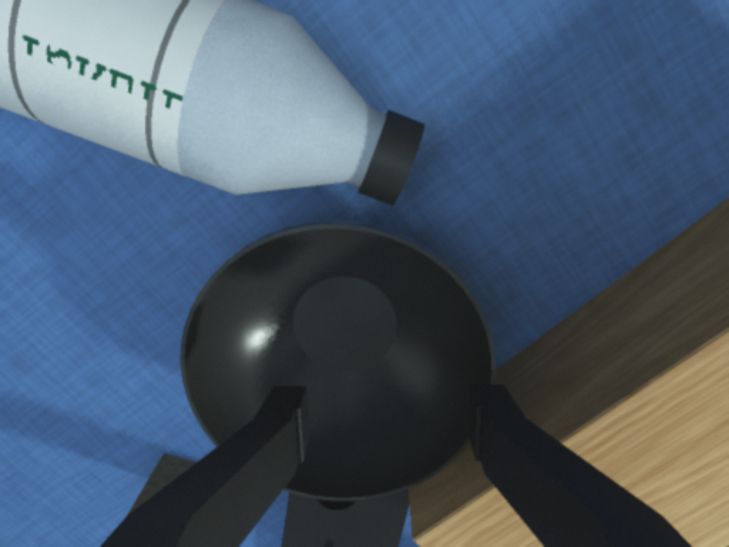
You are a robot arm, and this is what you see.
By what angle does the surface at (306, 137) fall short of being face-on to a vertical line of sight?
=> 27°
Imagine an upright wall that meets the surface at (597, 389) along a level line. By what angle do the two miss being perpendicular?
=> 90°
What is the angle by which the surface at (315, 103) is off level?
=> 37°
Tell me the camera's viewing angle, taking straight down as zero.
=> 20°
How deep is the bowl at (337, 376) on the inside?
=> 4.4 centimetres
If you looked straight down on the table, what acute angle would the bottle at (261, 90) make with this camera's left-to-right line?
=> 21°
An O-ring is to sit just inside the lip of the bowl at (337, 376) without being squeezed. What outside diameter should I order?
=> 11.4 centimetres
